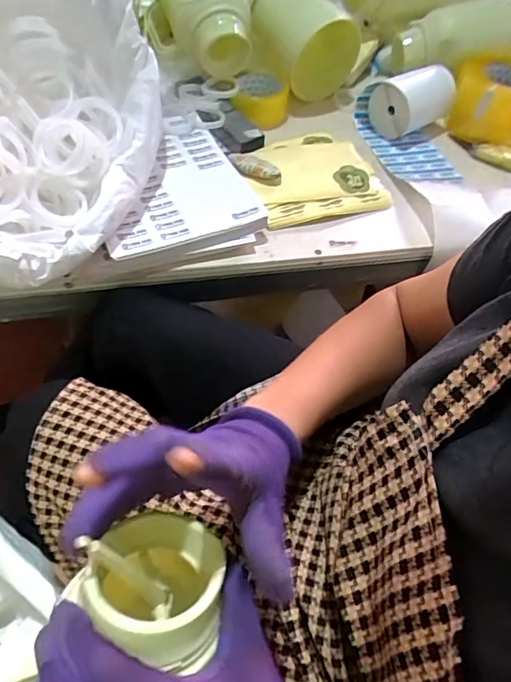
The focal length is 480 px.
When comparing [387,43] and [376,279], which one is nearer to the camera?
[376,279]

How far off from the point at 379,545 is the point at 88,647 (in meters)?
0.18

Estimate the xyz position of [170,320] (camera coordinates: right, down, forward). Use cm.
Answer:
(-10.3, -2.4, 57.8)

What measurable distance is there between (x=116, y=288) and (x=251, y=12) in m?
0.52

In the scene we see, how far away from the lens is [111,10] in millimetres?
572

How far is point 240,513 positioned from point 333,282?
42.1 cm

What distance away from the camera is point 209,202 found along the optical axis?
0.62 meters

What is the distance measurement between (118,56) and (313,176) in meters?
0.29

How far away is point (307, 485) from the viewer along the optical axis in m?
0.45

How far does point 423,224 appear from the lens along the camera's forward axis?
2.112ft

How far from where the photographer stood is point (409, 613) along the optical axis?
255 mm

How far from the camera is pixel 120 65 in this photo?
592mm

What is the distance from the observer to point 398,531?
0.29 metres

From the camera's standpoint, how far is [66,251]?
0.49 m

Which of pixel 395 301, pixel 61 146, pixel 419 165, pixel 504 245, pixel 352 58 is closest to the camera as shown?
pixel 504 245

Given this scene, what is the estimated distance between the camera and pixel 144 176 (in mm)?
600

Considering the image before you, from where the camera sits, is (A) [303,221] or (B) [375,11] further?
(B) [375,11]

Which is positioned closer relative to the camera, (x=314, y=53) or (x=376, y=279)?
(x=376, y=279)

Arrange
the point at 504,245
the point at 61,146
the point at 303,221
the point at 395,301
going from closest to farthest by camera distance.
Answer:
the point at 504,245, the point at 395,301, the point at 61,146, the point at 303,221

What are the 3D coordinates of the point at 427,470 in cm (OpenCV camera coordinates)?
(10.0, 7.5, 27.8)

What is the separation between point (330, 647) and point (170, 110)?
71.7 centimetres

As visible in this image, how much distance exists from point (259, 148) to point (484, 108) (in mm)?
348

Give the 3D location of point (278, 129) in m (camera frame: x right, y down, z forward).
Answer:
(0.037, -0.336, 0.760)
